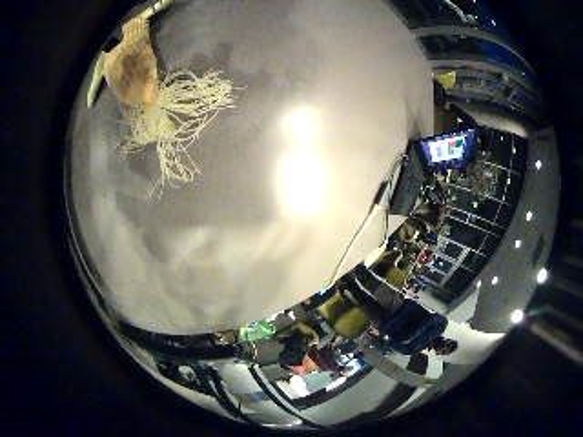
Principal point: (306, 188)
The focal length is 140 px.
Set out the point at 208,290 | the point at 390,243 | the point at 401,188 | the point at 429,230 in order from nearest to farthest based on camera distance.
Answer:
the point at 208,290, the point at 401,188, the point at 429,230, the point at 390,243

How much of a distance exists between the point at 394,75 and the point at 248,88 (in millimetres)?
384

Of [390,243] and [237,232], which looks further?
[390,243]

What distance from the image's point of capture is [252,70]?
0.12 m

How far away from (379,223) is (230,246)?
0.41m

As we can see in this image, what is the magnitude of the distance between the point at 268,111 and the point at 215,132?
0.208ft

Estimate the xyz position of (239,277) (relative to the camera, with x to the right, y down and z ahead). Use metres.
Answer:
(-0.110, 0.150, 0.173)

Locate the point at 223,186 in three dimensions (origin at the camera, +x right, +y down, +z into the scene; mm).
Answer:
(-96, 4, 137)

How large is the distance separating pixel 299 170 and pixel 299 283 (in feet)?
0.81

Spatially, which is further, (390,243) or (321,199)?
(390,243)

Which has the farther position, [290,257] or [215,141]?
[290,257]

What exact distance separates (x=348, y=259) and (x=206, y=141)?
40.9 centimetres

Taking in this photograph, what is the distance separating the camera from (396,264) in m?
1.93

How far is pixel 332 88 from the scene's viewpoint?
182 mm

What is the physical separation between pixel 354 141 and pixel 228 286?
1.087 feet

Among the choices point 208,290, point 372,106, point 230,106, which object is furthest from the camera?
point 372,106

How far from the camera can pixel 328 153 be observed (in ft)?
0.69

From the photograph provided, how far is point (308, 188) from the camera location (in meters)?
0.21

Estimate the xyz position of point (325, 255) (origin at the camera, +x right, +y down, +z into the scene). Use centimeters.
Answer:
(3.6, 16.0, 27.6)

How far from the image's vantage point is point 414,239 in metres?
2.31

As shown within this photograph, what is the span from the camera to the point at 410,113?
14.31 inches

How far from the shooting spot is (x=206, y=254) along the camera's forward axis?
0.455ft

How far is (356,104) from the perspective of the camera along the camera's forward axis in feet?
0.71
